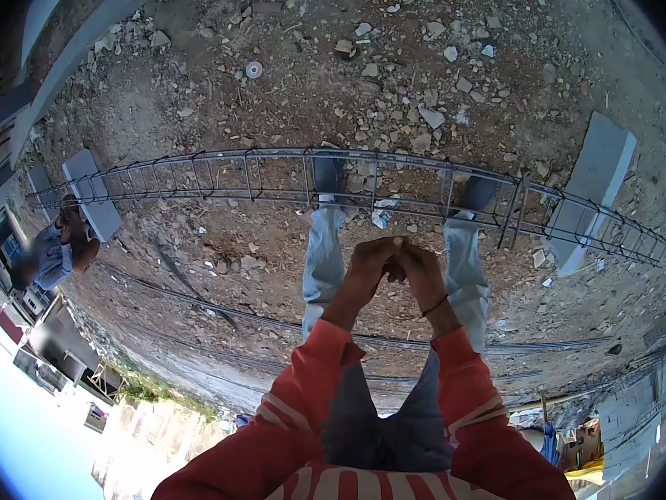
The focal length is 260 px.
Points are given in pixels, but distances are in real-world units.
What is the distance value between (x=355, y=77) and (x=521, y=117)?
1.808 ft

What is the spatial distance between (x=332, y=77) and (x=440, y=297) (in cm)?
67.3

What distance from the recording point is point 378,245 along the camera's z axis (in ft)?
1.409

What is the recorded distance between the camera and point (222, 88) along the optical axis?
28.10 inches

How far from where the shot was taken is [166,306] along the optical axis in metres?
2.145

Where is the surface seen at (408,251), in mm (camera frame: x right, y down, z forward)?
(126, 2, 417)

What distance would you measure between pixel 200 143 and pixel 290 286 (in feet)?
2.821

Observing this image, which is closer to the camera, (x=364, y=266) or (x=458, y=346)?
(x=458, y=346)

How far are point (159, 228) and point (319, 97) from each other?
1240 mm

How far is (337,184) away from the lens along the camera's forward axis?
84.1cm

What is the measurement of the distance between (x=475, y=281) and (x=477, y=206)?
0.396 meters

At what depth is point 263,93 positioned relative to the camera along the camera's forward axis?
2.331 ft

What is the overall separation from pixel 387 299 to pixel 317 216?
0.650 metres

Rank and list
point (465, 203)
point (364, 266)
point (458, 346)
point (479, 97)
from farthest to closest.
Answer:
point (465, 203) → point (479, 97) → point (364, 266) → point (458, 346)

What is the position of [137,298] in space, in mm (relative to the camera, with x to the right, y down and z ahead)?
(-2281, 555, 2298)

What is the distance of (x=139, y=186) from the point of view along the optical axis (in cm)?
108.4

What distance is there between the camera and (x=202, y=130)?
82.6 cm

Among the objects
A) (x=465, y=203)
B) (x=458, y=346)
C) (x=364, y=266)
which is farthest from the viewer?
(x=465, y=203)

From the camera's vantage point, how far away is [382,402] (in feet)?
8.139

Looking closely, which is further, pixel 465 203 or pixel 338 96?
pixel 465 203

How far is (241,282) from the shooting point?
146.2cm

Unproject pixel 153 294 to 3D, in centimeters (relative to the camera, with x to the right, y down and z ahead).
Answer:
(-180.3, 44.3, 207.9)
